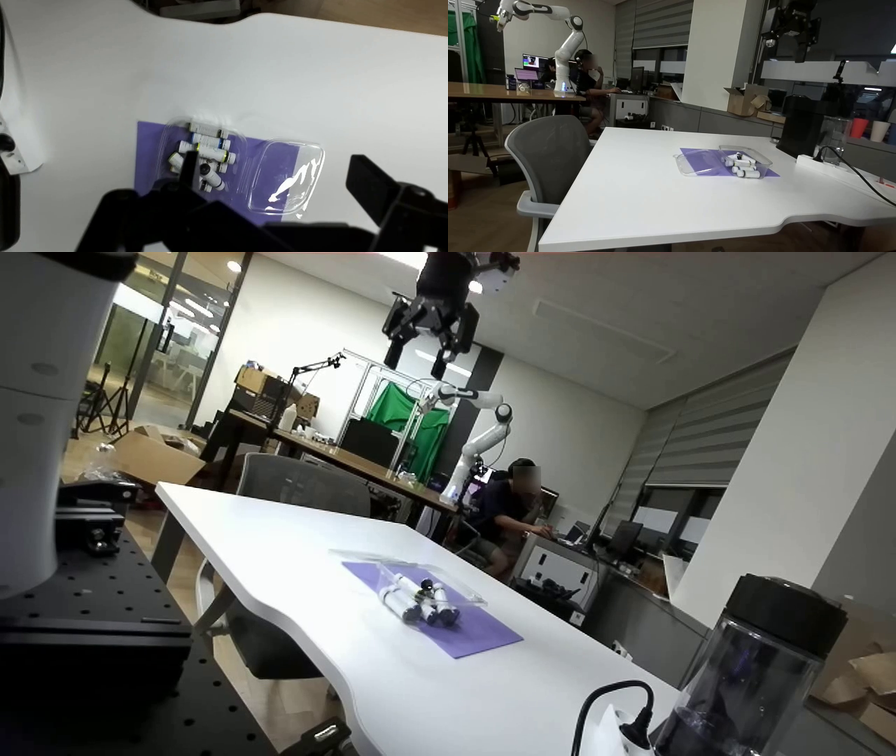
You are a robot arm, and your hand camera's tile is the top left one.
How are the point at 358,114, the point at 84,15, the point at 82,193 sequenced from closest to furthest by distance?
the point at 84,15
the point at 358,114
the point at 82,193

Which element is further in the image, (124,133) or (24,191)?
(24,191)

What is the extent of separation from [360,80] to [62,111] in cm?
57.5

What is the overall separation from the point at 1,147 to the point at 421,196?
2.143ft

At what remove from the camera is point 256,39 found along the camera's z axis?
0.50 meters

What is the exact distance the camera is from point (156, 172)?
0.59 metres

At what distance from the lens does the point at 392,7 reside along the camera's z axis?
1.19 m

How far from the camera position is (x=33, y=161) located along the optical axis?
56.9 cm

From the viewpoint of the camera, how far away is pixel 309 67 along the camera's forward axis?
0.51m

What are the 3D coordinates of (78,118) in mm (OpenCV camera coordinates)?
(-291, -14, 558)

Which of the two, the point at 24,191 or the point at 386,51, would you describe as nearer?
the point at 386,51

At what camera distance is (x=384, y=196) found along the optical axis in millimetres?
126

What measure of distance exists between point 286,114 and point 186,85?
0.20 meters

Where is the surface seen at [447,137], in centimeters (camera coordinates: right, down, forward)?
(43.8, 2.3, 54.9)

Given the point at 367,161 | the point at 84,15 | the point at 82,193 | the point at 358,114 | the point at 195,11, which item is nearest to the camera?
the point at 367,161

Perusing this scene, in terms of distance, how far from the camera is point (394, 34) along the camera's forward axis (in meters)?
0.49

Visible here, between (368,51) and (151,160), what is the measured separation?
46.4 cm

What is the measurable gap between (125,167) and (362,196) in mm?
531

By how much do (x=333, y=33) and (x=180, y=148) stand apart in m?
0.35

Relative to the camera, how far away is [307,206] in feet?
2.00

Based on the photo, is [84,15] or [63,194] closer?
[84,15]

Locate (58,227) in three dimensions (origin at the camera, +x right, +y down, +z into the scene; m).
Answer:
(-0.392, 0.240, 0.654)

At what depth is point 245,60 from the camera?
51.0 cm
